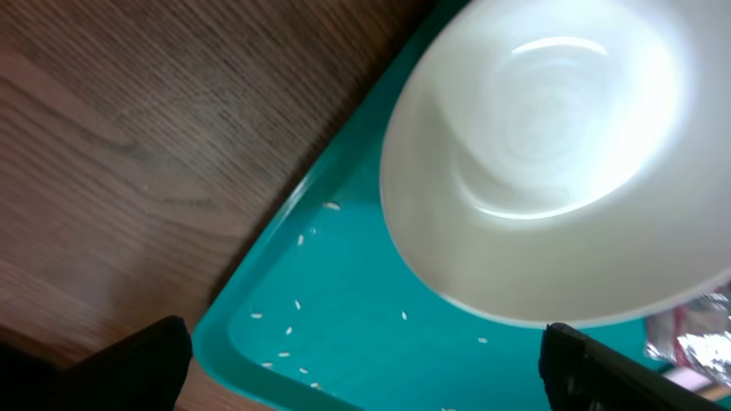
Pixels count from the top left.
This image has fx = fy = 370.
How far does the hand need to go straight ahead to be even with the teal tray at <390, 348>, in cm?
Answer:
roughly 8.9 cm
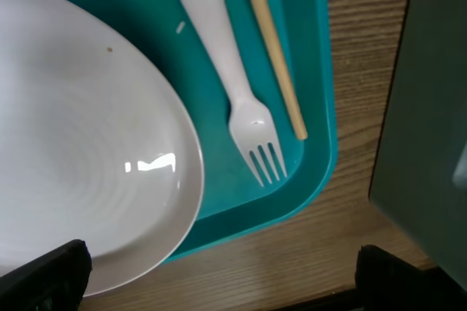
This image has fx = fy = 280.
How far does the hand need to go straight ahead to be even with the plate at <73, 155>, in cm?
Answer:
roughly 6.7 cm
